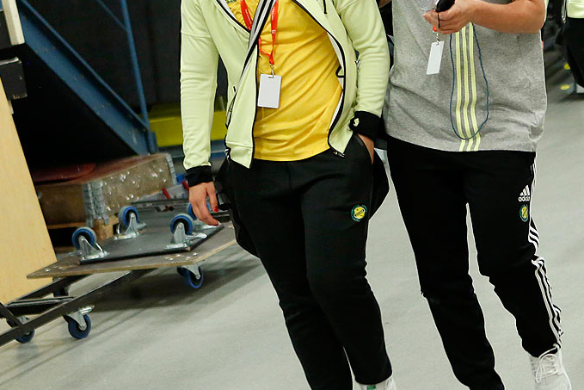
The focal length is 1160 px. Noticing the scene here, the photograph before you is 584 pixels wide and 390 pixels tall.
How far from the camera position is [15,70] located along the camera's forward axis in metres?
6.29

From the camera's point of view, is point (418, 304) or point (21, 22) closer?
point (418, 304)

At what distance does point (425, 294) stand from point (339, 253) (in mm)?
262

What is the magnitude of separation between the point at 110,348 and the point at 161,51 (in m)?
3.51

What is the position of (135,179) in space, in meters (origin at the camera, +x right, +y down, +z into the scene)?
(-0.91, -0.10, 7.00)

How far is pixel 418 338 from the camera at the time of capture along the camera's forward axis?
14.1 ft

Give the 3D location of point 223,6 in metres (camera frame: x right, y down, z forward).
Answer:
(-0.18, -0.50, 3.07)

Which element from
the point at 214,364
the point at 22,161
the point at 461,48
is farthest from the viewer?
the point at 22,161

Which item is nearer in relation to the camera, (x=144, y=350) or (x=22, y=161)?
(x=144, y=350)

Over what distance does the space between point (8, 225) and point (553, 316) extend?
11.5 feet

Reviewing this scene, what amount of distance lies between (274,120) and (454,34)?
1.70 ft

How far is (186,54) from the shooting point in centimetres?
321

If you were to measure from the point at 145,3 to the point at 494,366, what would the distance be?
5.23 m

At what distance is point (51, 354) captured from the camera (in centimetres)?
519

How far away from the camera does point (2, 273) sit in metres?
5.85

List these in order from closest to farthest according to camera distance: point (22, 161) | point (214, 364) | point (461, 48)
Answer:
point (461, 48), point (214, 364), point (22, 161)

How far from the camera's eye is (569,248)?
4.99 metres

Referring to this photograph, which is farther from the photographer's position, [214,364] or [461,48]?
[214,364]

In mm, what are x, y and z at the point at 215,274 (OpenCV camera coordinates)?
(-375, 392, 5938)

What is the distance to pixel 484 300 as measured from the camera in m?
4.60

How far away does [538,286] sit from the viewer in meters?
3.11

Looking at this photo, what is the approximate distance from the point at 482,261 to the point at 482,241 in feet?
0.22

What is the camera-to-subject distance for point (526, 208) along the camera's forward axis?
302cm
